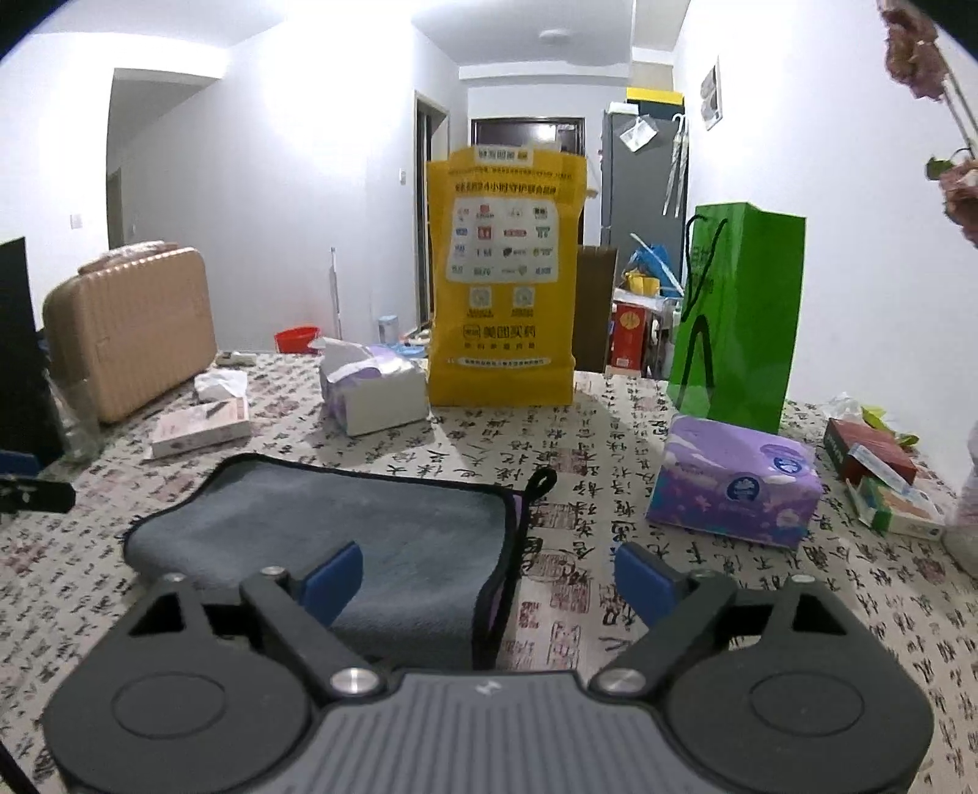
1. From the camera, how far is the green bag at (735,337)? Give it in centimeters. Digits only.
41.7
2. Grasp planning: width of the yellow bag at (504,207)? Give it in centimeters. Digits only.
15.9
3. Let me check the distance from the yellow bag at (504,207) to the green bag at (735,337). Give it in centimeters. Digits only.
27.3
4. Which sits closer to the camera, the dark grey towel or the yellow bag at (504,207), in this frame?
dark grey towel
